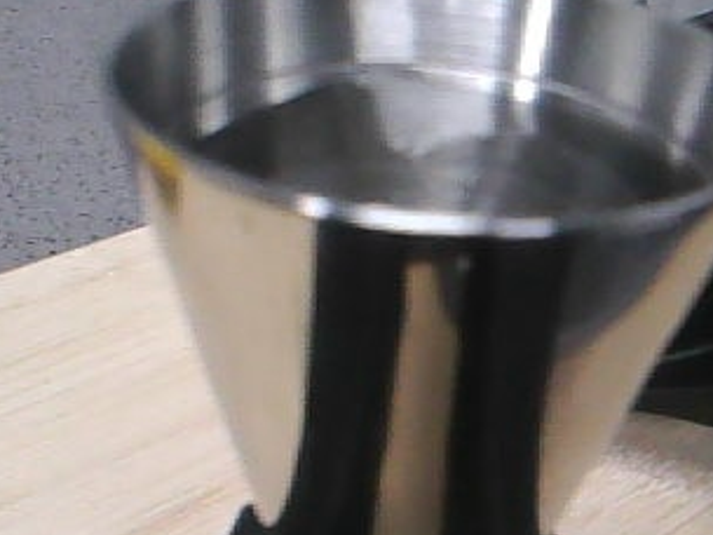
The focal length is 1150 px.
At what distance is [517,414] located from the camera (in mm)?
74

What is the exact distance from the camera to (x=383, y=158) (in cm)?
9.9

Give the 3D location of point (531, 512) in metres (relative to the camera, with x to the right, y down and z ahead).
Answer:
(0.013, 0.018, 0.084)

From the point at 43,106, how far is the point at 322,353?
0.370m

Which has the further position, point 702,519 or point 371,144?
point 702,519

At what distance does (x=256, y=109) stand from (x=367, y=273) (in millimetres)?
35

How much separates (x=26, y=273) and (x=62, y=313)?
0.020 meters

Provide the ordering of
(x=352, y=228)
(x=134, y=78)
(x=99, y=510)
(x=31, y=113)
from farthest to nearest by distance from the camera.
(x=31, y=113) > (x=99, y=510) > (x=134, y=78) > (x=352, y=228)

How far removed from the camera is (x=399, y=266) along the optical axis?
65mm

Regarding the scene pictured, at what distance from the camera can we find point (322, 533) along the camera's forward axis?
3.36 inches

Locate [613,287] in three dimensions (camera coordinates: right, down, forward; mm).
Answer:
(15, 1, 68)

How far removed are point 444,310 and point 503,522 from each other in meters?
0.023

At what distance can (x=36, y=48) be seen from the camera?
461mm

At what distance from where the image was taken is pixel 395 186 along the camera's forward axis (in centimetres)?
9.7

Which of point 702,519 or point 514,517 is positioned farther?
point 702,519

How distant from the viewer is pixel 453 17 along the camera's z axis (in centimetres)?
10.0

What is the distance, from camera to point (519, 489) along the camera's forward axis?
3.17 inches

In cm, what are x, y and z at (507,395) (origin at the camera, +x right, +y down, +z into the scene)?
(1.0, 0.8, 7.3)

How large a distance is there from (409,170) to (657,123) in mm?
21

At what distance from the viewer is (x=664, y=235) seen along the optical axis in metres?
0.066

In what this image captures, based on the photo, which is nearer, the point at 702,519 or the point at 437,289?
the point at 437,289

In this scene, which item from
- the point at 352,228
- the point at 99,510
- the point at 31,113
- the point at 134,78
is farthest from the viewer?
the point at 31,113
